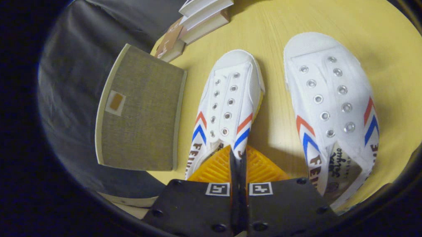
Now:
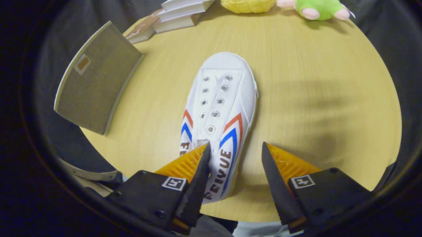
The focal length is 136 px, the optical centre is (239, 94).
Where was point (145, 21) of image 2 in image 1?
[166, 38]
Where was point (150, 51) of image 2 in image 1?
[191, 63]
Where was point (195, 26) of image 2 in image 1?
[230, 22]
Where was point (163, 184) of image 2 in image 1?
on the gripper
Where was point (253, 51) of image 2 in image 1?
[318, 28]
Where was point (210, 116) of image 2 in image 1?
moved
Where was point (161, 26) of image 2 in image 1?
[189, 35]
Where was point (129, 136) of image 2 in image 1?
hidden
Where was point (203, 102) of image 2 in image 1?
moved
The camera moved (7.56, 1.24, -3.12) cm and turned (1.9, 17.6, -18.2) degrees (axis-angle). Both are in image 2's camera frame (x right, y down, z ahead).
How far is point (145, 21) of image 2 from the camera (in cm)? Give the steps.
Match in image 1: (166, 38)
Lens distortion: too large to triangulate
Estimated depth ≈ 39.9 cm
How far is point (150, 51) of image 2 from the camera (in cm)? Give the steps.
Match in image 1: (191, 63)
Lens distortion: too large to triangulate
Estimated depth ≈ 31.4 cm
